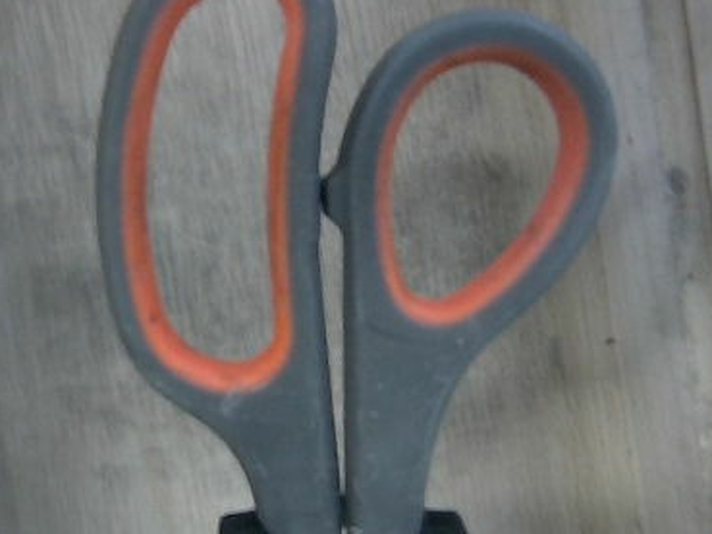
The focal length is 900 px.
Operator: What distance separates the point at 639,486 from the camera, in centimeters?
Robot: 24.9 cm.
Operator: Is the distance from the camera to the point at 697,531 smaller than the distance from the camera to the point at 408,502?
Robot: No.
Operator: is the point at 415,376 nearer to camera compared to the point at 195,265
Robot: Yes.
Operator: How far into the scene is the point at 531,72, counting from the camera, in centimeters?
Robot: 14.9 cm.
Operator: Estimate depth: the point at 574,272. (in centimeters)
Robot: 24.1 cm.
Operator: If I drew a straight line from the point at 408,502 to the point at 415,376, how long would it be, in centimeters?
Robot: 2.1 cm.
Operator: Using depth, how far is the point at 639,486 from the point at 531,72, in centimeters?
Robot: 14.3 cm.
